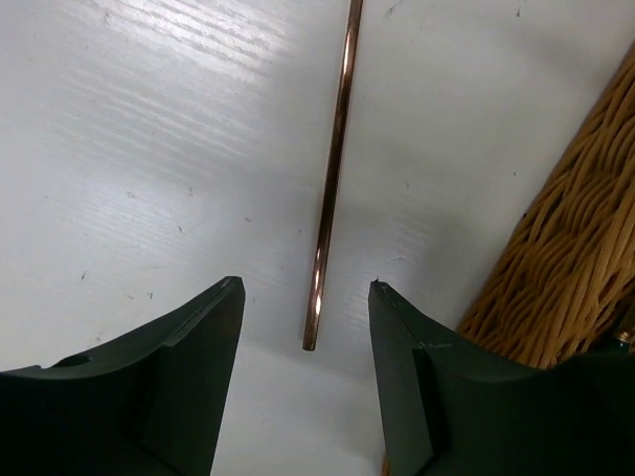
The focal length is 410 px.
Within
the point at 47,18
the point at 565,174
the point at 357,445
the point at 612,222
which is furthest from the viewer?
the point at 357,445

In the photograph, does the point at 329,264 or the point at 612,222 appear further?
the point at 329,264

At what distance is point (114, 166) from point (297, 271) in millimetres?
93

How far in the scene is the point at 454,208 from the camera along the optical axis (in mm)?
188

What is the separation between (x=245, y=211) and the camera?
0.18 meters

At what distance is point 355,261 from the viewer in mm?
196

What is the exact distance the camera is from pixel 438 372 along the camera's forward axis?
0.07 metres

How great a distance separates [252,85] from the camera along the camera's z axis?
166 mm

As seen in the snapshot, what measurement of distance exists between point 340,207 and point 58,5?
13.4cm

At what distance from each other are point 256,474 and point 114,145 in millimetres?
200

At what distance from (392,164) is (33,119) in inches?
5.93

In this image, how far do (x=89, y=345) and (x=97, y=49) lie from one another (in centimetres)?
14.0

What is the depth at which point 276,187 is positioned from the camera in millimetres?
181

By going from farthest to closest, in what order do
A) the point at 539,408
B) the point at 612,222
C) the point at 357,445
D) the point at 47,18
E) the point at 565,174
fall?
the point at 357,445, the point at 565,174, the point at 47,18, the point at 612,222, the point at 539,408

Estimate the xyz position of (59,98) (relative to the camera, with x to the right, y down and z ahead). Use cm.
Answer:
(-10.4, -5.6, 16.5)

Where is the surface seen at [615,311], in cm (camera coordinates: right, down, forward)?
(14.9, 3.7, 20.2)

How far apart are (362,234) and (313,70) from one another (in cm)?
7.4

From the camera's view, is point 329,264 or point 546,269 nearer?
point 546,269

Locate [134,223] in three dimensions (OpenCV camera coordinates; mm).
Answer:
(-83, -7, 185)

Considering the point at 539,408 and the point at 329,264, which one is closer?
the point at 539,408

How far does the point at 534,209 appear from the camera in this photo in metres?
0.18

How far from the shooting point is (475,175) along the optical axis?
0.601ft

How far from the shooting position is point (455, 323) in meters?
0.21
